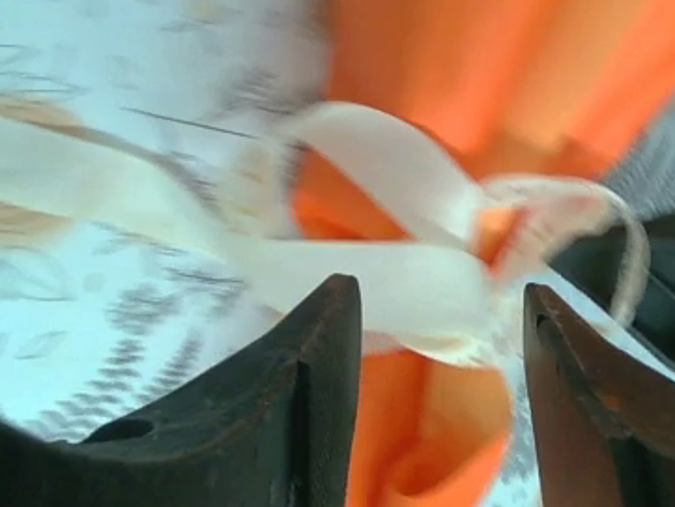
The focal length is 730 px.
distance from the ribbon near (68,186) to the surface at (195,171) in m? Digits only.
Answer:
0.041
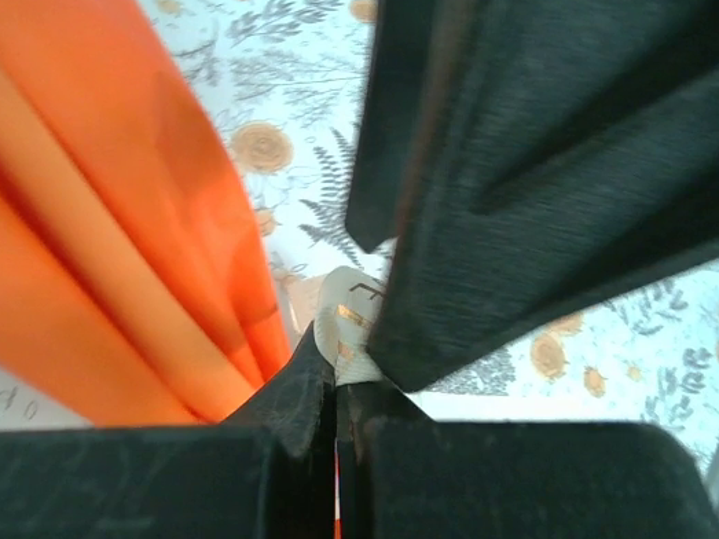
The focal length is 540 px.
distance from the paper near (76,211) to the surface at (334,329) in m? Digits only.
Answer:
0.129
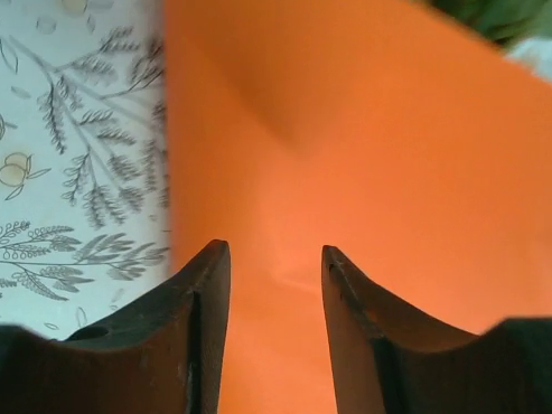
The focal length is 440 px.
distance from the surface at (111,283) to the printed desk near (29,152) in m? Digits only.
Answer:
0.078
